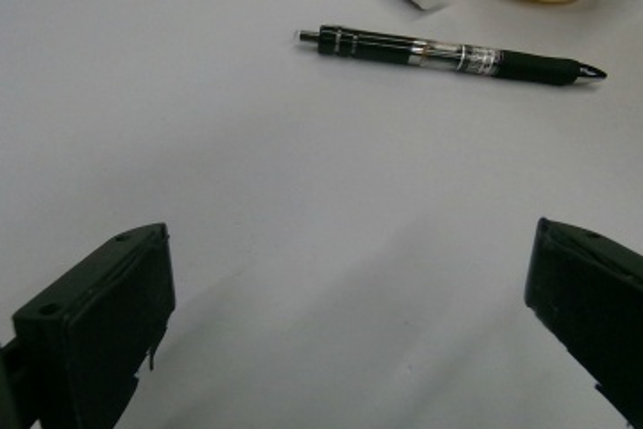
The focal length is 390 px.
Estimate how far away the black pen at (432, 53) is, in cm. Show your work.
Physical size ≈ 15.1 cm
Edges: (297, 35), (605, 77)
Size in pixels = sqrt((605 - 297)^2 + (77 - 35)^2) = 311 px
Distance = focal length * physical size / size in pixels = 390 * 15.1 / 311 = 18.9 cm
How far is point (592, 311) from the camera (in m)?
0.070
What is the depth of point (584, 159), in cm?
16.4
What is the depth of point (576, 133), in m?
0.173
